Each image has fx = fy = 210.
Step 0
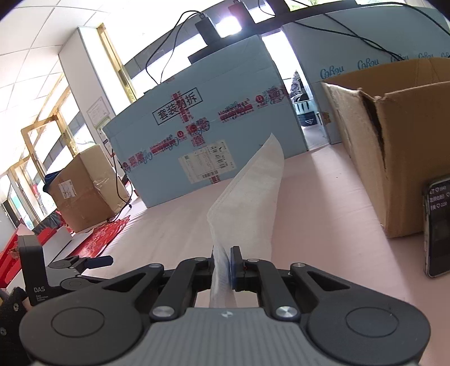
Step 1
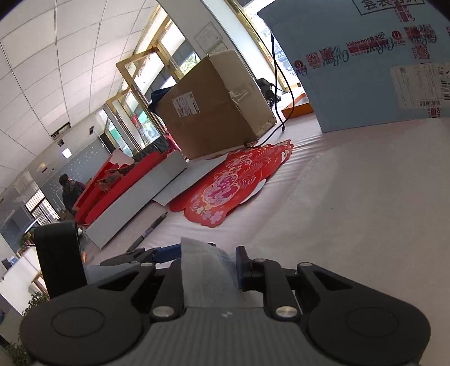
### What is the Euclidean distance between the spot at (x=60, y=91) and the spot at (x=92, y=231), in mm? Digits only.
3353

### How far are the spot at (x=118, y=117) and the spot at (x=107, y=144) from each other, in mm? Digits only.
1729

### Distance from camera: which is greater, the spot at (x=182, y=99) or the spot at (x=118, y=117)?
spot at (x=118, y=117)

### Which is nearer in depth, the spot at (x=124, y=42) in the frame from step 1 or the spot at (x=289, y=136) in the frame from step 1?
spot at (x=289, y=136) in the frame from step 1

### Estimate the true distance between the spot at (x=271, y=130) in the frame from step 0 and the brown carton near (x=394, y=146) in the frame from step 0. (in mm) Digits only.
340

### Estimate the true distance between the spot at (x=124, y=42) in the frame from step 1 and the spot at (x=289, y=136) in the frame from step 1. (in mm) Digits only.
3413

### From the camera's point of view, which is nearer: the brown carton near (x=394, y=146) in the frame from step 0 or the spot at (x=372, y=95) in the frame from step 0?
brown carton near (x=394, y=146) in the frame from step 0

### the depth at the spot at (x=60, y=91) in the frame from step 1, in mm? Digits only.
2225

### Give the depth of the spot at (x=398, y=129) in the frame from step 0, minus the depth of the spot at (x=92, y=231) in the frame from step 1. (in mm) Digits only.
-441

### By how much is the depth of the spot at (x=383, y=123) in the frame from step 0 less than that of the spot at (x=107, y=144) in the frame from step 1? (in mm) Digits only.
5143

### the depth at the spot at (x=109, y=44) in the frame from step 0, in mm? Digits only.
1728

